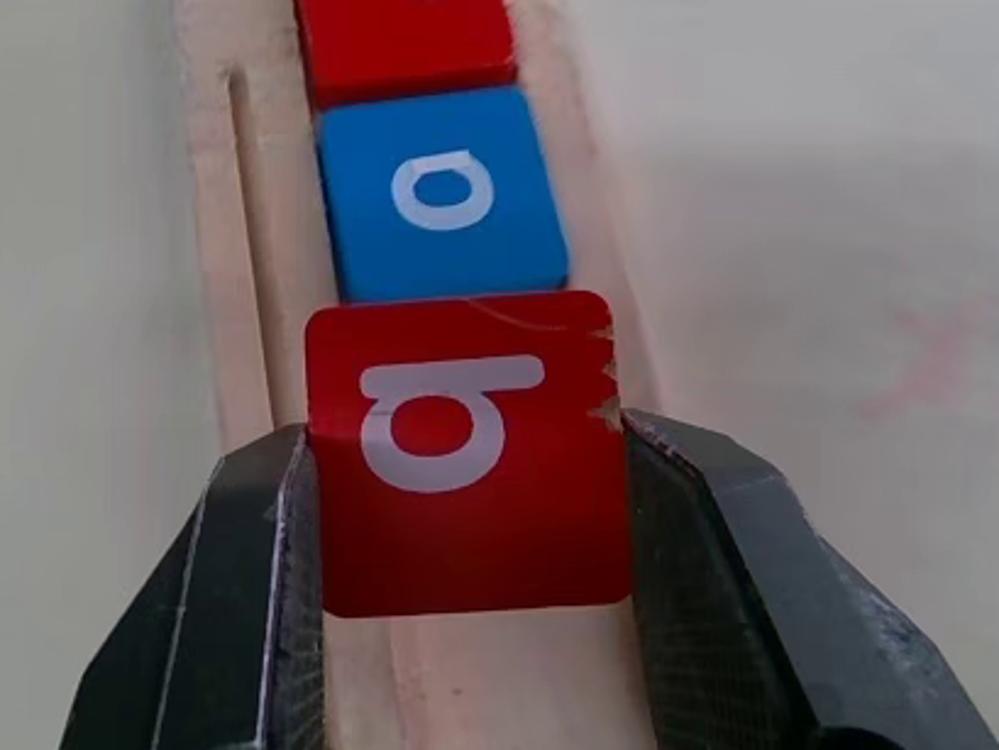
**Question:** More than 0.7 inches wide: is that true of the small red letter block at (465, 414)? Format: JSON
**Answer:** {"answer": true}

